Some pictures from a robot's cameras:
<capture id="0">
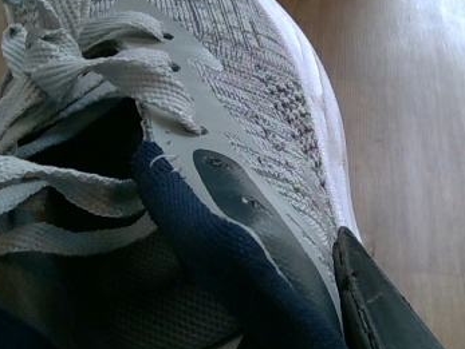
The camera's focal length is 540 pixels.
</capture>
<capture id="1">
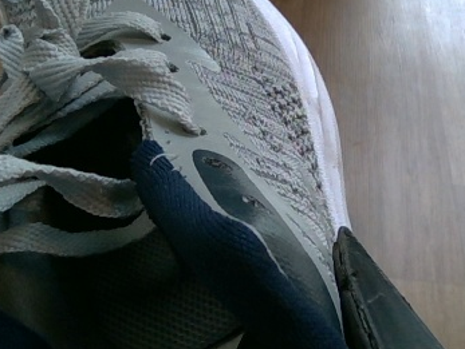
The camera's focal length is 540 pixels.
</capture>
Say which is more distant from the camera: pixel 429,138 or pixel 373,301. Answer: pixel 429,138
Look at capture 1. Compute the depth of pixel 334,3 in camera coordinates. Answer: 94.3 cm
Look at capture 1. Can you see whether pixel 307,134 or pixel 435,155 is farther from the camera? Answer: pixel 435,155
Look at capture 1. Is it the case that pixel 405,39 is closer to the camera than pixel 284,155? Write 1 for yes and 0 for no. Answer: 0
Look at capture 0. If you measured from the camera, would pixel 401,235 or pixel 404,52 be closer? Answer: pixel 401,235
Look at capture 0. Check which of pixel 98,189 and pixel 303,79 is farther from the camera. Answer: pixel 303,79
